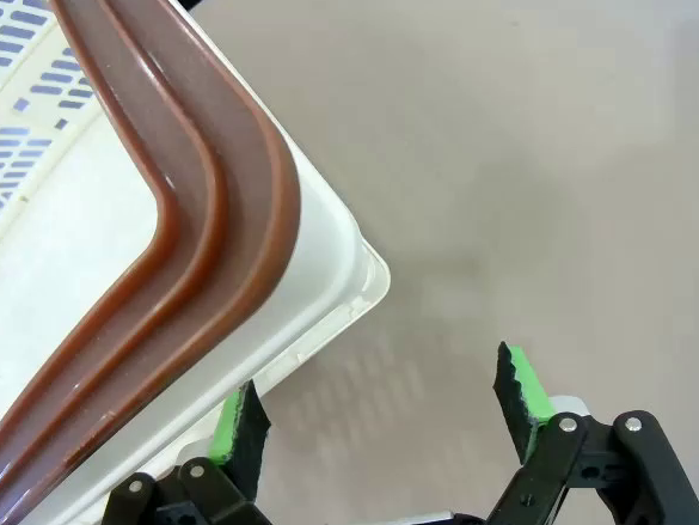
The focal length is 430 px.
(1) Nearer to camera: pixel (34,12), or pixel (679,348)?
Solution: Pixel (34,12).
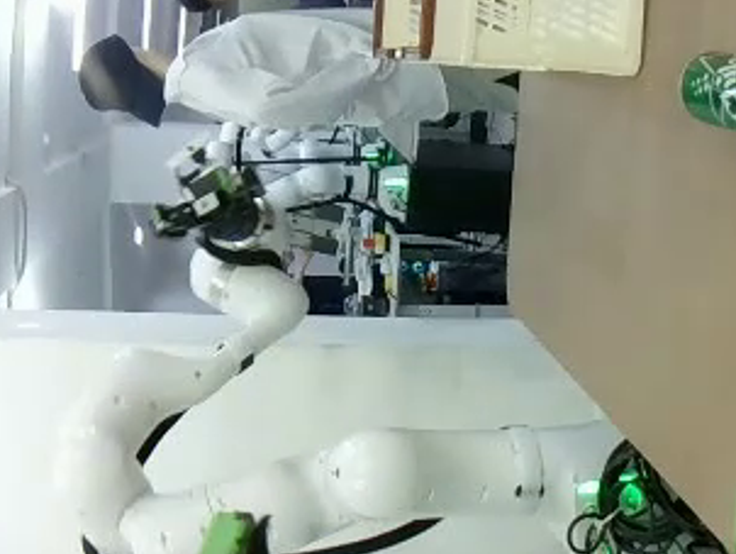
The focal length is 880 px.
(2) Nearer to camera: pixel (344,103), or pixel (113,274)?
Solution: Pixel (344,103).
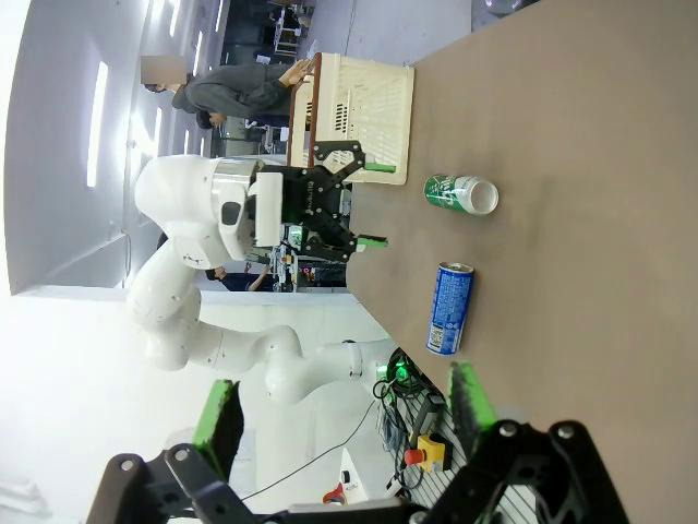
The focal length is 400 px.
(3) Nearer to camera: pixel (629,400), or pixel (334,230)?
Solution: Pixel (629,400).
